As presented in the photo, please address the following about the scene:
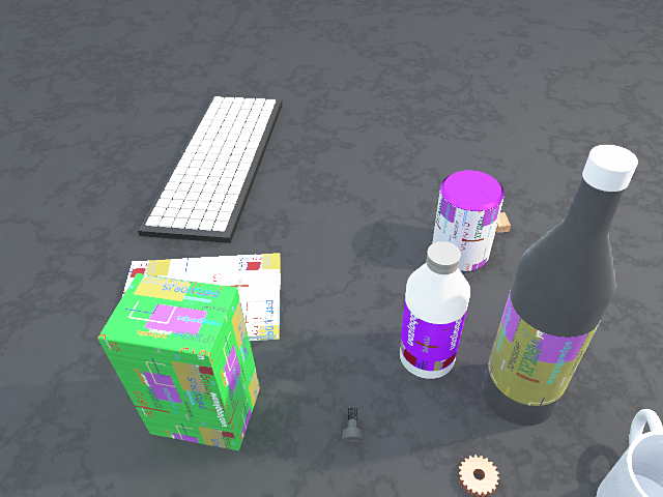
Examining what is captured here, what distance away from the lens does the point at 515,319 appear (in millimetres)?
478

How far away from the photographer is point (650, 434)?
0.465 m

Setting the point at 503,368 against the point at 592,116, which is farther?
the point at 592,116

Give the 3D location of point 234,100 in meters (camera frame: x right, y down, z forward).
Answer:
(-0.172, -0.262, 0.989)

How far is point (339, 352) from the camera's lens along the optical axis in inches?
24.72

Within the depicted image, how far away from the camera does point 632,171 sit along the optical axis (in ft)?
1.202

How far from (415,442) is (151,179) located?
56.3 cm

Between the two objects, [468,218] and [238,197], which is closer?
[468,218]

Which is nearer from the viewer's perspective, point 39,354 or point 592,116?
point 39,354

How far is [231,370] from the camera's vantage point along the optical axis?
0.494m

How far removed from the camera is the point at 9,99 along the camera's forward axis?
41.20 inches

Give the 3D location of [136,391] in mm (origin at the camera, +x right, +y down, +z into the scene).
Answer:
(-176, 129, 502)

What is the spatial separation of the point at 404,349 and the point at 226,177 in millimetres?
399

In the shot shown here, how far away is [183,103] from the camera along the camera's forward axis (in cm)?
102.1

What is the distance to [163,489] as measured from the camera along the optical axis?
0.525 m

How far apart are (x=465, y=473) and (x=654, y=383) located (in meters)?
0.238

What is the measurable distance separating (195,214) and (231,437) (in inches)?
13.66
